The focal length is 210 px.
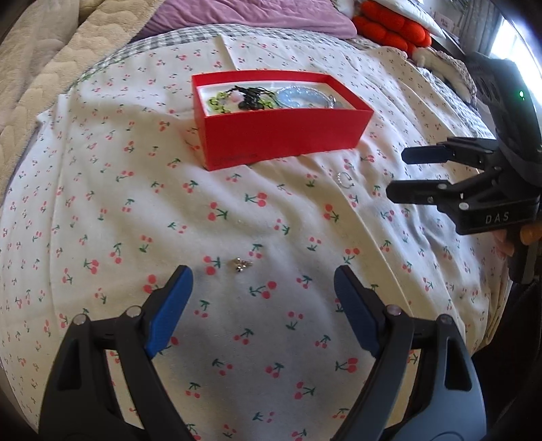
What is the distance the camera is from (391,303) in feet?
0.444

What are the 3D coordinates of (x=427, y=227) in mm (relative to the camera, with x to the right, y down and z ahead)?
(188, 16, 181)

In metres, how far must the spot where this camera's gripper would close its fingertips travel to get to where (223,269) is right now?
0.027

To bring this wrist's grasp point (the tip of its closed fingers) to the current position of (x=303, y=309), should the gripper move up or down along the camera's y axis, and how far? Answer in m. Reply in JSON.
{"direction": "down", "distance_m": 0.031}

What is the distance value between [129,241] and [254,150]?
130 millimetres

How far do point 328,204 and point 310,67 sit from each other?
1.001ft

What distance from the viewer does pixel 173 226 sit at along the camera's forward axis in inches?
5.84

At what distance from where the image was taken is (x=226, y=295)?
0.424 ft

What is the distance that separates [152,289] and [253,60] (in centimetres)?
36.6

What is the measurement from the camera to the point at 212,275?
135 millimetres

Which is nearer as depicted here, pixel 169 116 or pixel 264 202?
pixel 264 202

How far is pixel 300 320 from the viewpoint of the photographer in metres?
0.126

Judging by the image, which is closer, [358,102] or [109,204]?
[109,204]

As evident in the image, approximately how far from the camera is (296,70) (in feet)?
1.016

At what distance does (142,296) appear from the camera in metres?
0.121

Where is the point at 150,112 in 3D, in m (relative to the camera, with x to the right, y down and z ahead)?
(-0.124, -0.113, 0.189)

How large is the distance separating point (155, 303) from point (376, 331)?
90 millimetres

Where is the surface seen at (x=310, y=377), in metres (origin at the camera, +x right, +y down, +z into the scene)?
(0.033, 0.110, 0.105)

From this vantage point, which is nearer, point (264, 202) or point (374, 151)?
point (264, 202)

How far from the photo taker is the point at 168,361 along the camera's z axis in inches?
3.97

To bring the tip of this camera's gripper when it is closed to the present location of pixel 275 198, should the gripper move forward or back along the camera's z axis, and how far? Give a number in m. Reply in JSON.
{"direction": "forward", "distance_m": 0.043}

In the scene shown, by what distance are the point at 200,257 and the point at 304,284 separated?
0.250 feet

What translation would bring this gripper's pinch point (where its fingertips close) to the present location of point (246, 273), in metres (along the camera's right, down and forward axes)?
(-0.010, 0.006, 0.009)

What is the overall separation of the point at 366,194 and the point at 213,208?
14.9 cm

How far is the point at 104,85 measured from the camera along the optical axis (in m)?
0.221

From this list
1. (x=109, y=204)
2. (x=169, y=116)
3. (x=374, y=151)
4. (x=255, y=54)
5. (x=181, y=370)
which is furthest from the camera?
(x=255, y=54)

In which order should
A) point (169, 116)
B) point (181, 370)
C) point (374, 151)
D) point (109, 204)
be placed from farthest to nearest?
1. point (374, 151)
2. point (169, 116)
3. point (109, 204)
4. point (181, 370)
